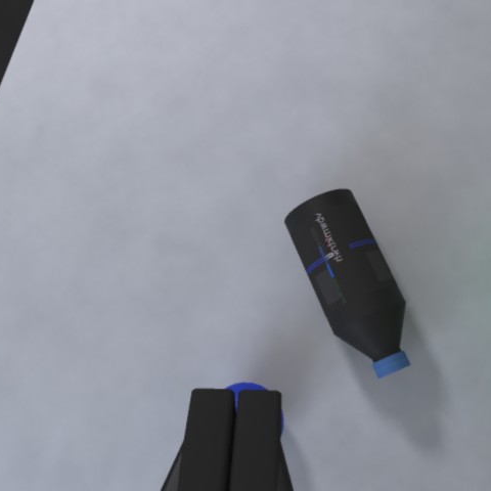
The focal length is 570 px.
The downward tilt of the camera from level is 72 degrees.
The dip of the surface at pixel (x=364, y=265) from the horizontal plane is 23 degrees.
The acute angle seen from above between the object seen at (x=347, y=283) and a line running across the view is 68 degrees.
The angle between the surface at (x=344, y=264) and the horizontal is 4 degrees.
